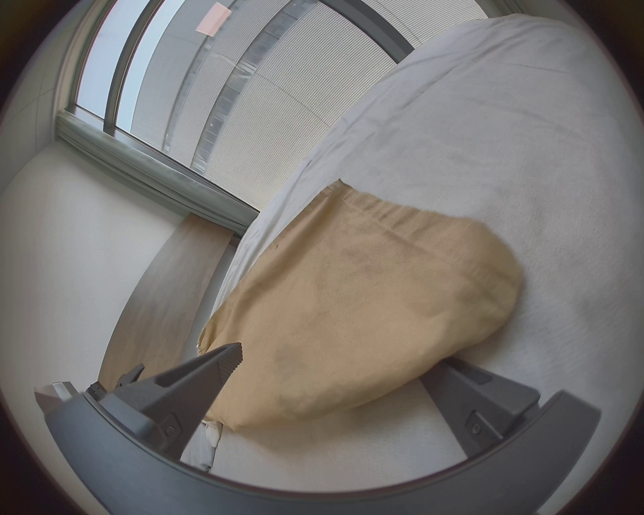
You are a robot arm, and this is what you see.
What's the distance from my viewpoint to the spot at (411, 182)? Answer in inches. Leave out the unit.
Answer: 5.5
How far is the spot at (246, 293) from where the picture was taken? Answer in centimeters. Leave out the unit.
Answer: 19.4
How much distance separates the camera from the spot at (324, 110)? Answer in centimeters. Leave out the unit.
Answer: 80.5
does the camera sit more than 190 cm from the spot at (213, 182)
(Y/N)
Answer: N
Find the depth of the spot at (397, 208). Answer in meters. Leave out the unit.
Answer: 0.120
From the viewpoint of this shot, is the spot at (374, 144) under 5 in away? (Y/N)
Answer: N
